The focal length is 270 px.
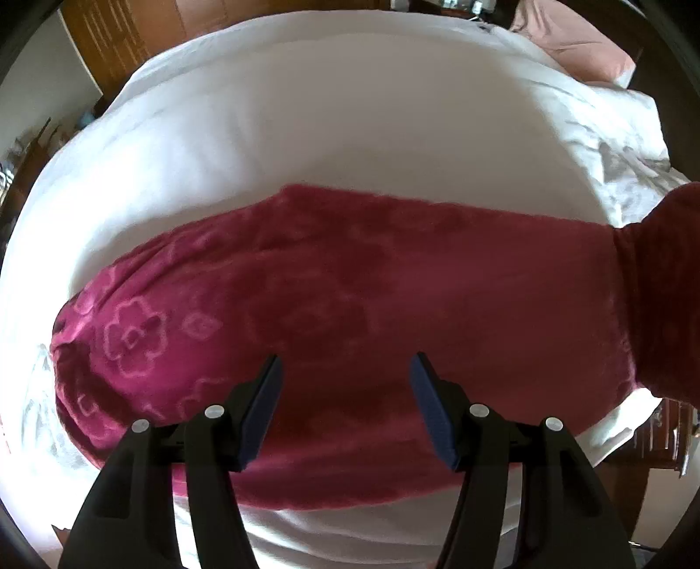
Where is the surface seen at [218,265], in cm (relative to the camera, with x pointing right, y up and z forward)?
(-11.1, 2.0, 20.9)

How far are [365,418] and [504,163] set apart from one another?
0.33 metres

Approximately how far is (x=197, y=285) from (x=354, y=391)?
0.505ft

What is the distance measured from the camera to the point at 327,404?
0.18 metres

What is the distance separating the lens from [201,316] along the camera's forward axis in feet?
0.65

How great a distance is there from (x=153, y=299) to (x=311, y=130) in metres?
0.25

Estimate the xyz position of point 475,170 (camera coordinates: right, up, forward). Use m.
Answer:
(0.149, 0.141, 0.277)

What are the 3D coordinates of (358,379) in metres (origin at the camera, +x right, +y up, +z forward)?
(0.006, -0.065, 0.189)

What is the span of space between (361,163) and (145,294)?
0.847 ft

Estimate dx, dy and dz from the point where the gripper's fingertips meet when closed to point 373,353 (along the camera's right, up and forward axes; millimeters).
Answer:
(17, -12, 63)

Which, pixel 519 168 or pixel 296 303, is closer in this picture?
pixel 296 303

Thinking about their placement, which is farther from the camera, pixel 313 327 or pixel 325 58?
pixel 325 58

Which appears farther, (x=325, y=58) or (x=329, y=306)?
(x=325, y=58)

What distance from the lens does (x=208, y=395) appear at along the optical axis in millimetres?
189

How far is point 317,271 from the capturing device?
0.20 meters

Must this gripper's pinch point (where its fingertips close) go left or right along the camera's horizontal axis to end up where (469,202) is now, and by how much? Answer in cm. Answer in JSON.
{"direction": "right", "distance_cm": 13.0}

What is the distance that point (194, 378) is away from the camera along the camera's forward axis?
0.19 m

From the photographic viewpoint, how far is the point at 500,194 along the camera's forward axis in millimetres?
273

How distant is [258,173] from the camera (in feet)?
0.88

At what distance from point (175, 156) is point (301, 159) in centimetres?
17.9

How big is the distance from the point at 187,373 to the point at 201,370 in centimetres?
1.6

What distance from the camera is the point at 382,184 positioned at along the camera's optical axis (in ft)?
0.88

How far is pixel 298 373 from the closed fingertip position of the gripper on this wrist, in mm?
75

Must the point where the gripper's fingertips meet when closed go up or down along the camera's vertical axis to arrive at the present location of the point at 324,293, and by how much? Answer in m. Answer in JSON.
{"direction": "up", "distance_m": 0.032}

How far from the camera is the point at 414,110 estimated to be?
11.51 inches
